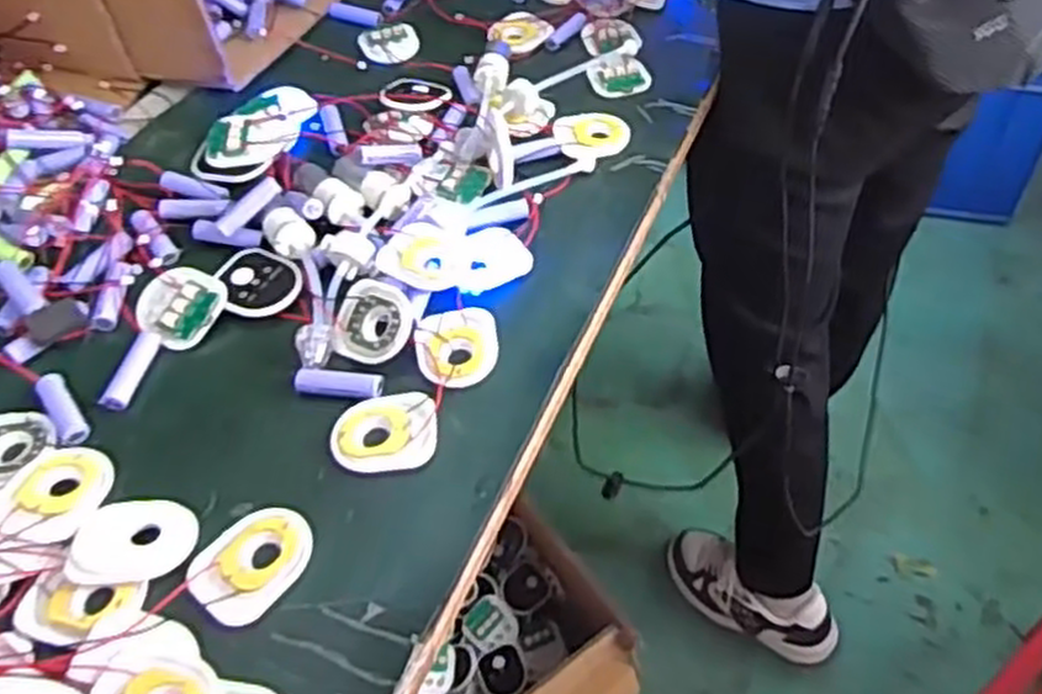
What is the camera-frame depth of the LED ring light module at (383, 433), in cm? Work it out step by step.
Edges: (329, 435), (438, 435)
True size across the view ≈ 6.2 cm
Size in the image = 438 - 329 = 109 px
Focal length ≈ 890 px
Depth = focal length × true size / size in the image = 890 × 6.2 / 109 = 50.6 cm
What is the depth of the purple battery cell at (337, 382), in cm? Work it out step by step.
Edges: (293, 379), (382, 389)
True size across the view ≈ 5.4 cm
Size in the image = √((382 - 293)² + (389 - 379)²) = 90 px
Depth = focal length × true size / size in the image = 890 × 5.4 / 90 = 53.4 cm
